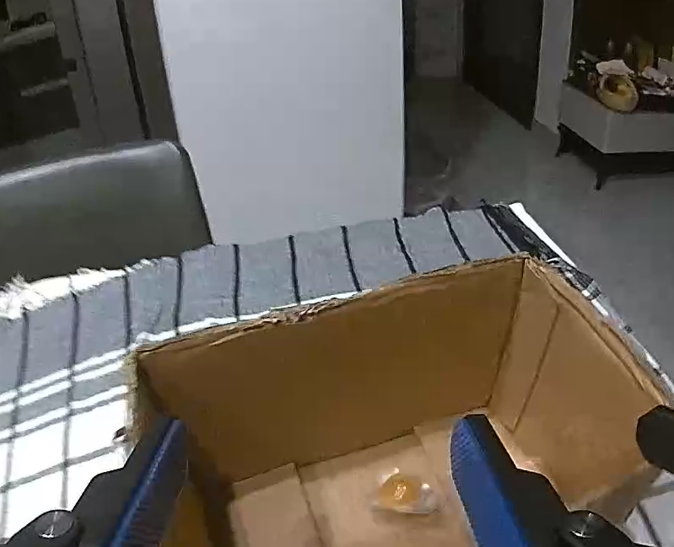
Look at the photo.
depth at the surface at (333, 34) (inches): 46.4
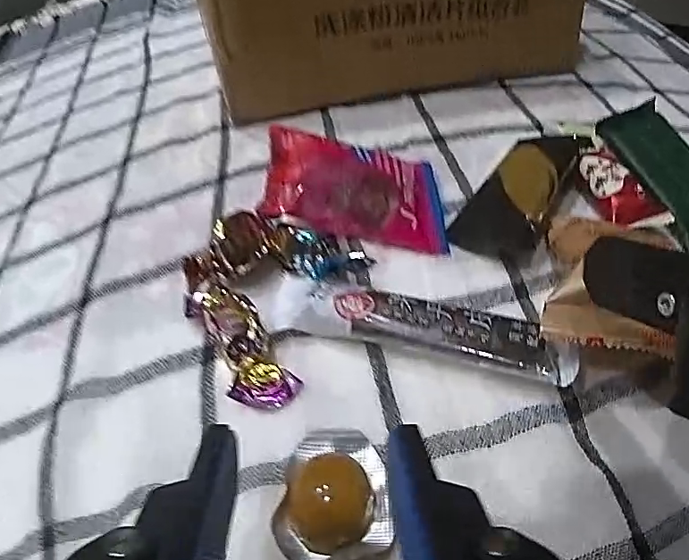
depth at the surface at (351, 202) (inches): 8.6
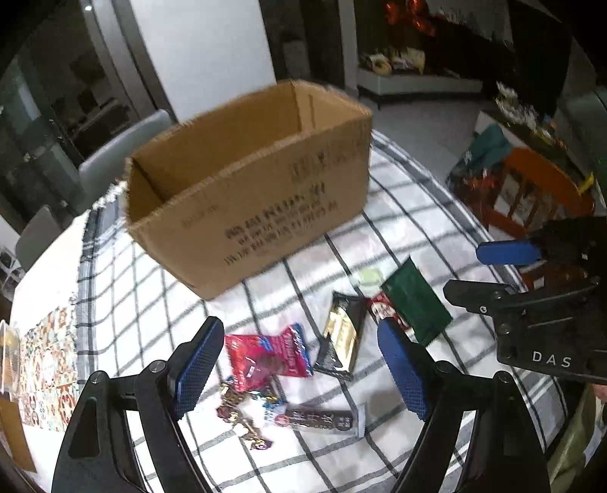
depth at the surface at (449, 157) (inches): 57.4
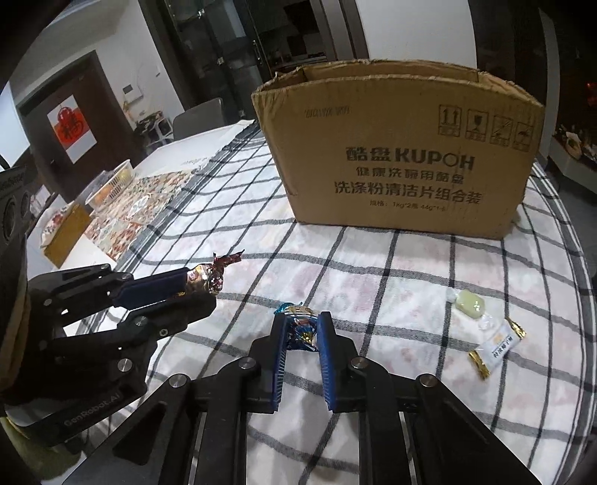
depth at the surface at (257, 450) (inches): 4.9
